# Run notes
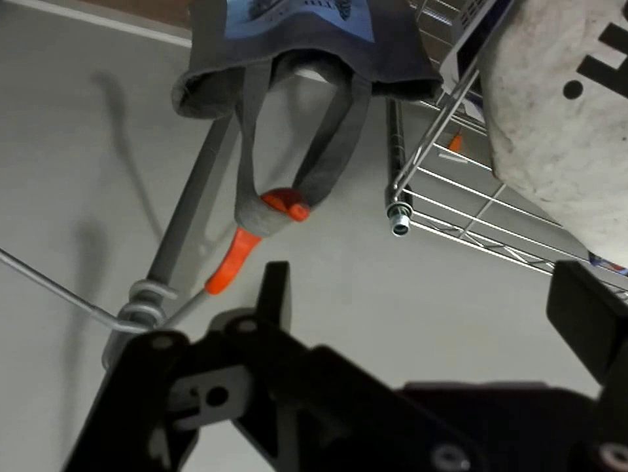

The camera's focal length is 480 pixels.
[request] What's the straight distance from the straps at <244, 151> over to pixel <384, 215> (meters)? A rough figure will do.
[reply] Straight line: 0.64 m.
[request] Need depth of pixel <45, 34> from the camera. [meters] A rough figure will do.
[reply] Pixel <45, 34> sits about 1.18 m away.
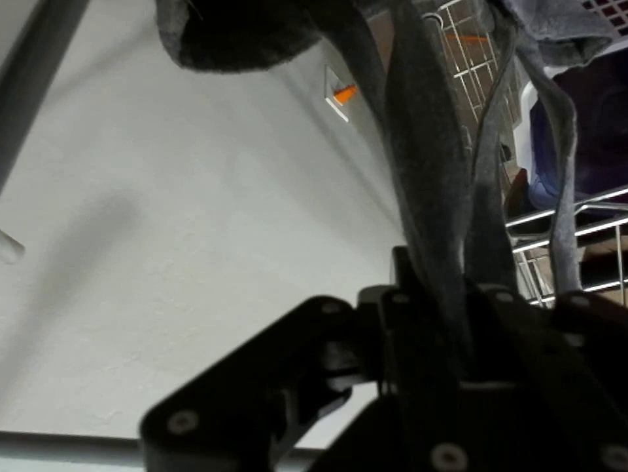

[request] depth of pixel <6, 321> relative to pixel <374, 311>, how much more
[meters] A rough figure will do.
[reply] I'd say 0.25 m.
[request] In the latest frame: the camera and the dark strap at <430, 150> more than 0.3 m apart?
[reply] no
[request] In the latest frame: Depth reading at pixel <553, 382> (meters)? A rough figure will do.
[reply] It's 0.09 m away.
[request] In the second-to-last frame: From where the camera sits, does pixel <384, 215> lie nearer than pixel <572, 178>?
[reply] no
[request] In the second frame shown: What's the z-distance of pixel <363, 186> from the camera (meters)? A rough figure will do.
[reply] About 1.05 m.
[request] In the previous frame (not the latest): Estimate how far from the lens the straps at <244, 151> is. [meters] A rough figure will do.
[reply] Estimated at 0.40 m.
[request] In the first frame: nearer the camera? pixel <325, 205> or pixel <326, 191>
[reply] Closer: pixel <326, 191>
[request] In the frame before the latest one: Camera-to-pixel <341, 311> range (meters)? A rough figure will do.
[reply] The camera is 0.81 m from pixel <341, 311>.
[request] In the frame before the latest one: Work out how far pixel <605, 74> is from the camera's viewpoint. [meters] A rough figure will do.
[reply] 0.34 m from the camera.
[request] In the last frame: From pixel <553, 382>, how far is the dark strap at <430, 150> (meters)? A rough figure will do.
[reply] Around 0.07 m.
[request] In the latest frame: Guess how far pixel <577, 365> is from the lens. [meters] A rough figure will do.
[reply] About 0.09 m from the camera.
